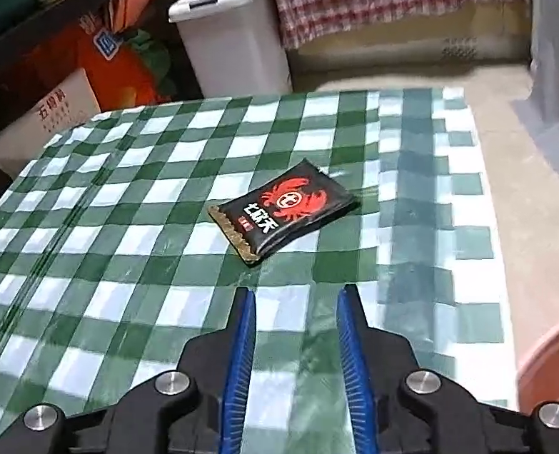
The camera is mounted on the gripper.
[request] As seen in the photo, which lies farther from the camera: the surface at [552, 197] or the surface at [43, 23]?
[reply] The surface at [552, 197].
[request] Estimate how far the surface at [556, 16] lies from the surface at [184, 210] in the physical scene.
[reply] approx 80cm
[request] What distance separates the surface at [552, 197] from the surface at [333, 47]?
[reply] It comes to 69cm.
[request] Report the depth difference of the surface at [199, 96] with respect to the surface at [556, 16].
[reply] 40cm behind.
